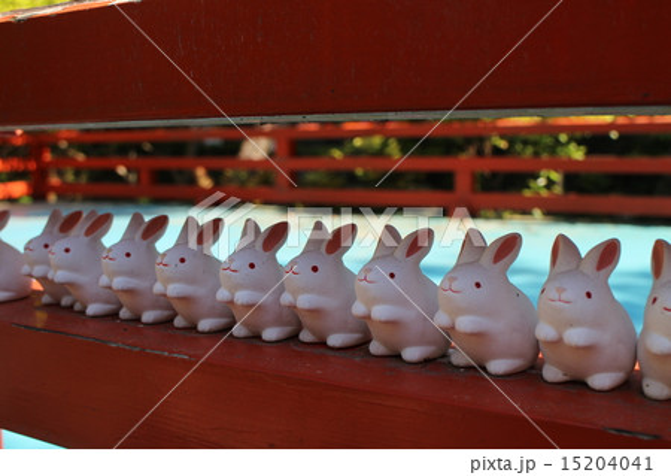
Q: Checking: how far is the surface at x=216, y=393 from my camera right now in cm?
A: roughly 55 cm
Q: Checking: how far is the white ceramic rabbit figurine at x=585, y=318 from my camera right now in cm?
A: roughly 50 cm
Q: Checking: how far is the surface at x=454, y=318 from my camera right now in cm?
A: roughly 53 cm
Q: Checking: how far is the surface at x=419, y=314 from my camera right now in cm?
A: roughly 55 cm
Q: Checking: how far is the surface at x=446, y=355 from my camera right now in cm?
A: roughly 57 cm
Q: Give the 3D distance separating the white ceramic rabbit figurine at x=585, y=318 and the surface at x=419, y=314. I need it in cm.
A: roughly 9 cm
